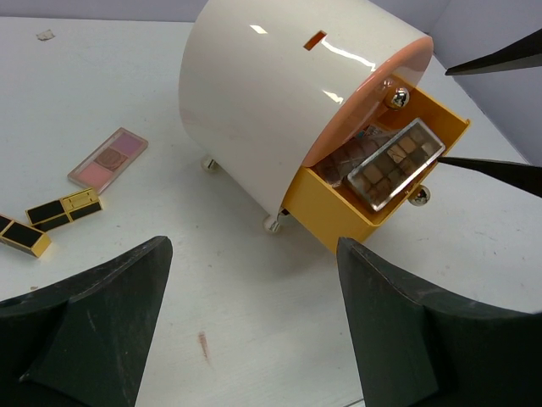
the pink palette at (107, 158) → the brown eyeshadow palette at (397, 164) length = 0.365 m
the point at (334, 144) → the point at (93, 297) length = 0.242 m
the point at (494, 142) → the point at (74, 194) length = 0.755 m
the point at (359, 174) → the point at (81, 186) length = 0.338 m
